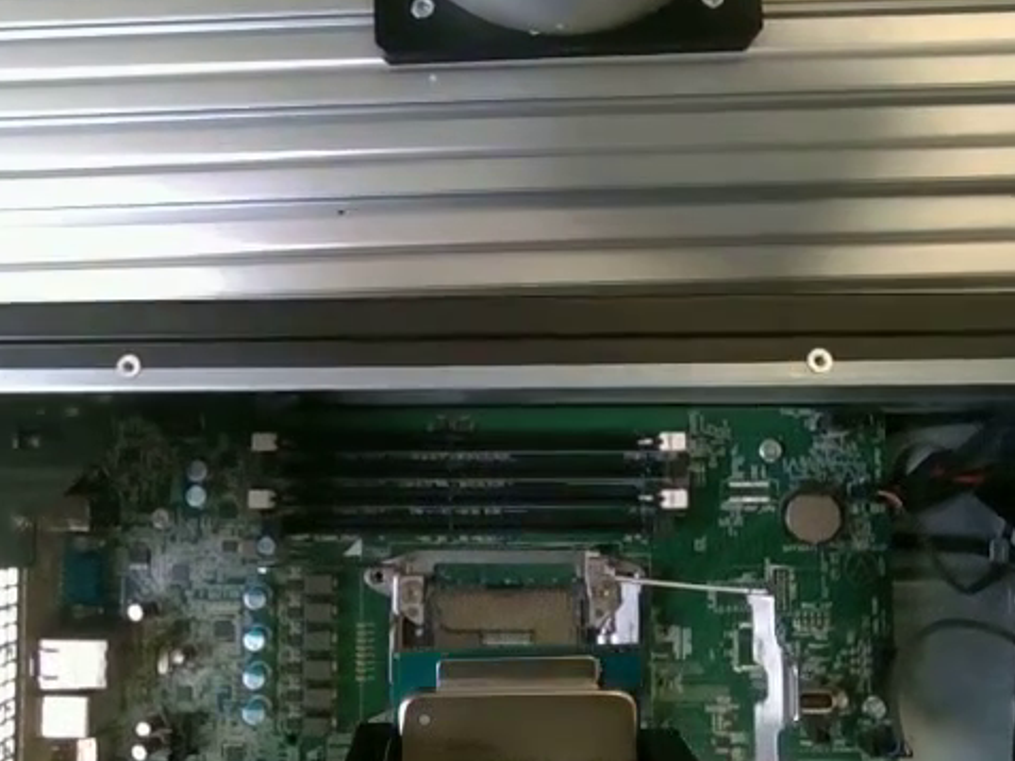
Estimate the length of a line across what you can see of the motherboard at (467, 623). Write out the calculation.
Real size ≈ 30.8 cm
Opposite edges: (68, 615), (891, 632)
Apparent size = √((891 − 68)² + (632 − 615)²) = 823 px
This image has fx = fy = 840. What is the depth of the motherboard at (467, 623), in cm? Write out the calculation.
Distance = focal length × real size ÷ apparent size = 840 × 30.8 ÷ 823 = 31.4 cm
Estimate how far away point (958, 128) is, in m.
0.35
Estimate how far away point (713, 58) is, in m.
0.35
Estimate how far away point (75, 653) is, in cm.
29.0
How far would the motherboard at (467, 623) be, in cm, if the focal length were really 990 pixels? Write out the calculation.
Distance = focal length × real size ÷ apparent size = 990 × 30.8 ÷ 823 = 37.0 cm
